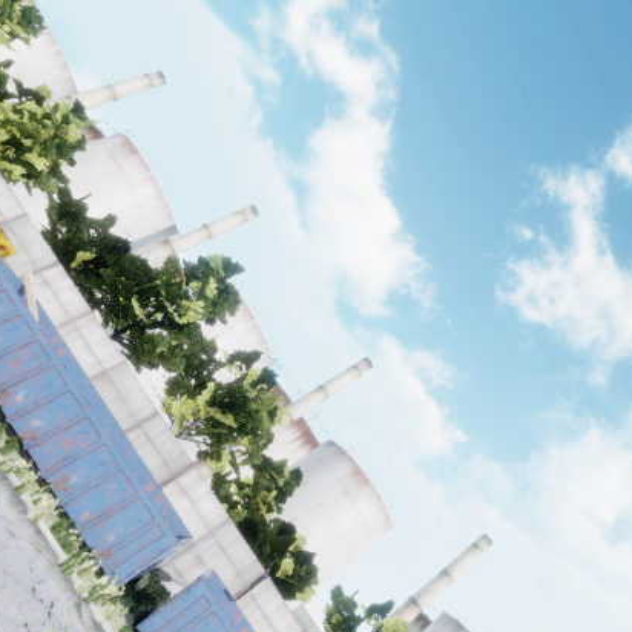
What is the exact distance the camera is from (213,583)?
18039 millimetres

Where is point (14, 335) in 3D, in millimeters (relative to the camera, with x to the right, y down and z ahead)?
(-9235, 772, 16801)

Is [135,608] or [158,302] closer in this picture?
[135,608]

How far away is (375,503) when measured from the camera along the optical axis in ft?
167

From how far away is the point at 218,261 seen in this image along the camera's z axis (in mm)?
29396

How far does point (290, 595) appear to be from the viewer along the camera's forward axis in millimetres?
24092

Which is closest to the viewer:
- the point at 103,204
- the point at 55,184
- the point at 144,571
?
the point at 144,571

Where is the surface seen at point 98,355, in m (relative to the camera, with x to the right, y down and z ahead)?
(-9.72, 1.99, 23.93)

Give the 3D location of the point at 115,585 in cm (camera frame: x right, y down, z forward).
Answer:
(-569, 778, 1408)

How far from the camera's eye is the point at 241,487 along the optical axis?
29.3 meters

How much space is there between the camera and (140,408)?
23.0m

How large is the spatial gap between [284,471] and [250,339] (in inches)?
1158

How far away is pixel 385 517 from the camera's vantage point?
51.8 m

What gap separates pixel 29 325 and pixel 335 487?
40.1m

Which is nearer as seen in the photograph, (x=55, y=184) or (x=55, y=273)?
(x=55, y=273)

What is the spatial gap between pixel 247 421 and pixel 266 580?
9742 millimetres

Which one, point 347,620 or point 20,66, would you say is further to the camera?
point 20,66

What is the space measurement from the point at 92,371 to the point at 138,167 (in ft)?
151

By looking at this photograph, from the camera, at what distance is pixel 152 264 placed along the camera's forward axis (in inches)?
2374

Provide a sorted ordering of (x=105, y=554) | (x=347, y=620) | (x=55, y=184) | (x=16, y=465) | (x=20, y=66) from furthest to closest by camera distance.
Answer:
(x=20, y=66) → (x=55, y=184) → (x=347, y=620) → (x=105, y=554) → (x=16, y=465)

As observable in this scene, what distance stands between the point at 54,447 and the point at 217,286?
14.7m

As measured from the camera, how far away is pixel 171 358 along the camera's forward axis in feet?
91.8

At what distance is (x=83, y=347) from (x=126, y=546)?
11.8 meters
